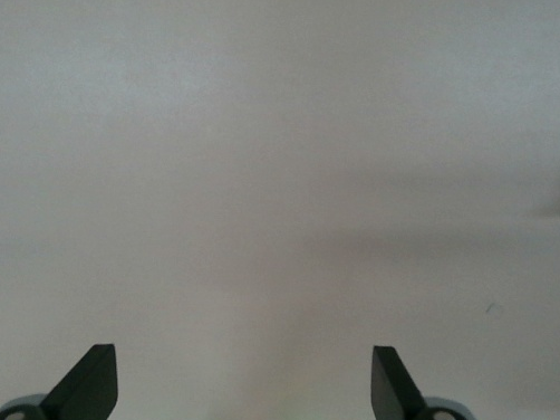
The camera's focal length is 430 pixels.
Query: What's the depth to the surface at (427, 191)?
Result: 626 mm.
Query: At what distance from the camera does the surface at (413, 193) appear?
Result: 627 mm.
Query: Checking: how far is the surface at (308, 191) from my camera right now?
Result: 625 mm.
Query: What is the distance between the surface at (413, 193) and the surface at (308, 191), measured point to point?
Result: 151 mm.
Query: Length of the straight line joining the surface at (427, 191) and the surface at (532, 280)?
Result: 218 mm.
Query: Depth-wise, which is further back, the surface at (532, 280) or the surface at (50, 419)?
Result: The surface at (532, 280).
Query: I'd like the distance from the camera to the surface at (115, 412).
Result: 702 mm.
